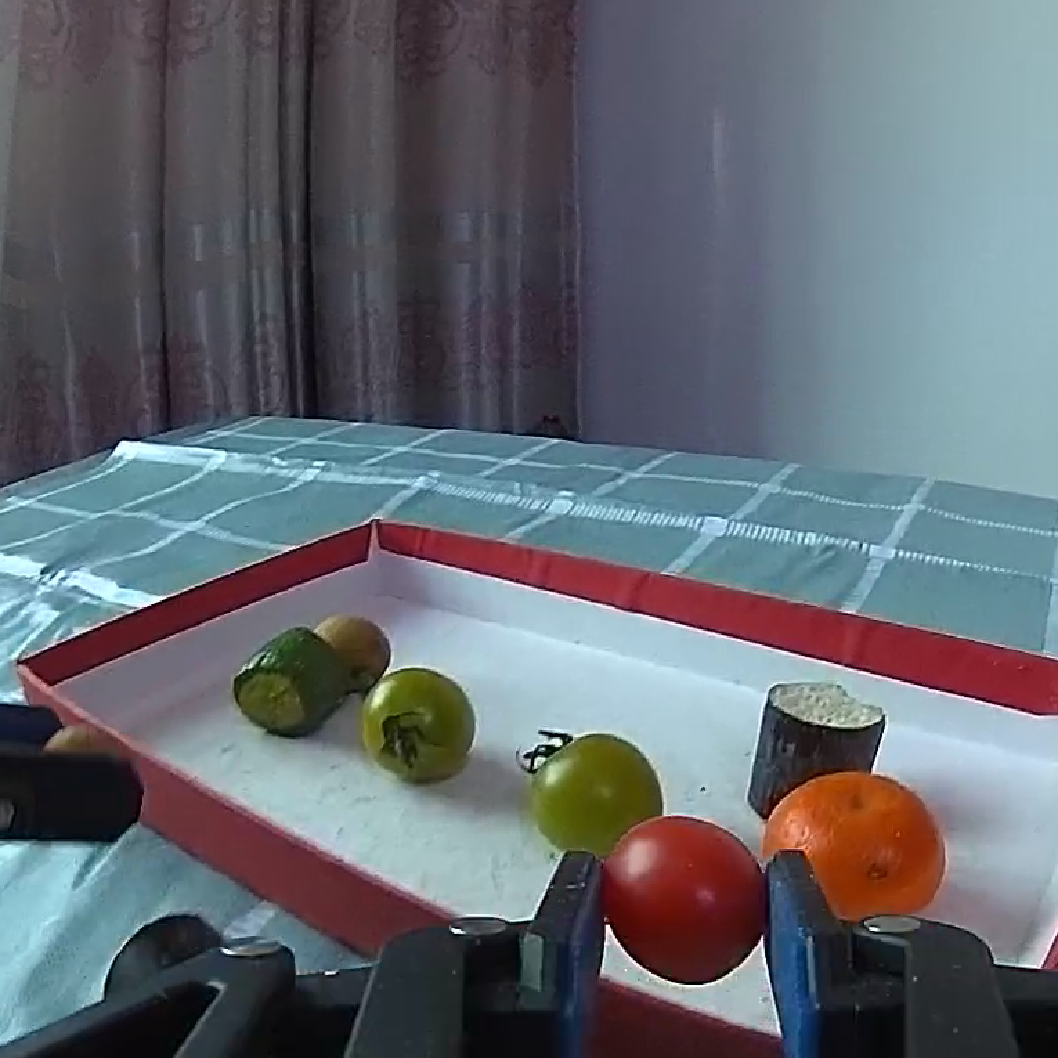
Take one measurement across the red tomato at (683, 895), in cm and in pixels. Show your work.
Physical span ~ 2.3 cm
Edge pixels: (683, 816), (683, 985)
Span in the image = 985 - 816 = 169 px
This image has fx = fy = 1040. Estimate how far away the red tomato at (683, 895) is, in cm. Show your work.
Distance = focal length * physical span / span in the image = 1040 * 2.3 / 169 = 14.2 cm
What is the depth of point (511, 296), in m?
1.400
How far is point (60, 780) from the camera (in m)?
0.169
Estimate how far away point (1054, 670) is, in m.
0.324
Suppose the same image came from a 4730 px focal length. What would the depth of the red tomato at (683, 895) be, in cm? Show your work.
Distance = focal length * physical span / span in the image = 4730 * 2.3 / 169 = 64.4 cm
